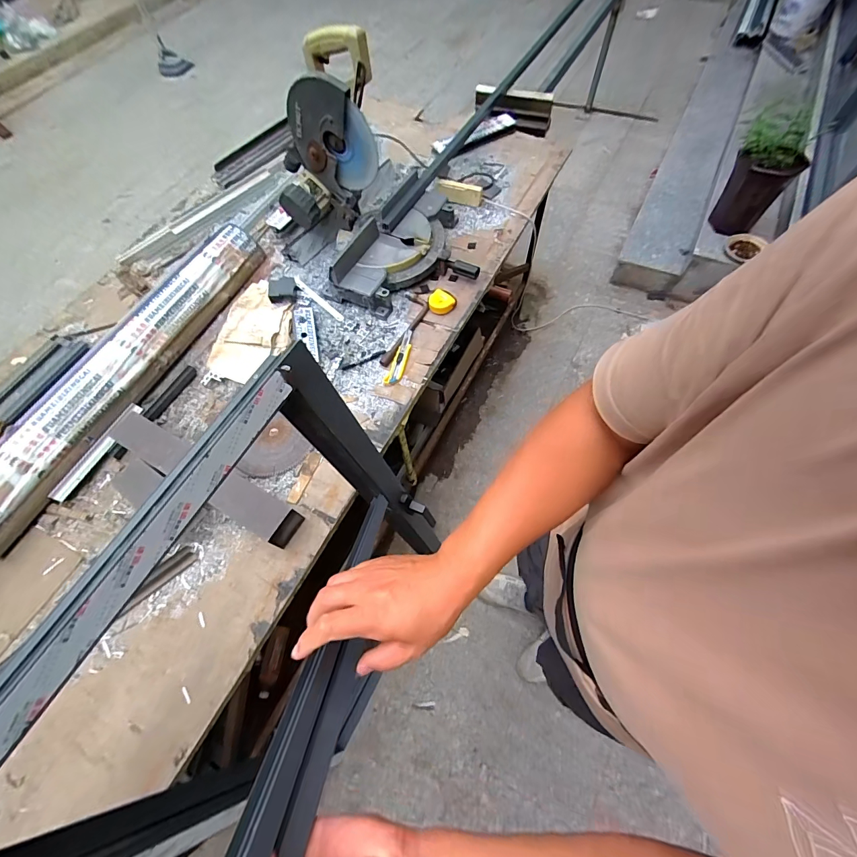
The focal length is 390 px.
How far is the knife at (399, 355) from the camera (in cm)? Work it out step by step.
Edge pixels: (412, 331), (385, 385)
True span parallel to the image plane ≈ 16.8 cm
Span in pixels = √((412 − 385)² + (385 − 331)²) = 60 px
Depth = focal length × true span / span in pixels = 390 × 16.8 / 60 = 109.2 cm
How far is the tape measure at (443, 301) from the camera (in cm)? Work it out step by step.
Edge pixels: (427, 301), (456, 301)
True span parallel to the image plane ≈ 8.7 cm
Span in pixels = 456 − 427 = 29 px
Depth = focal length × true span / span in pixels = 390 × 8.7 / 29 = 117.0 cm
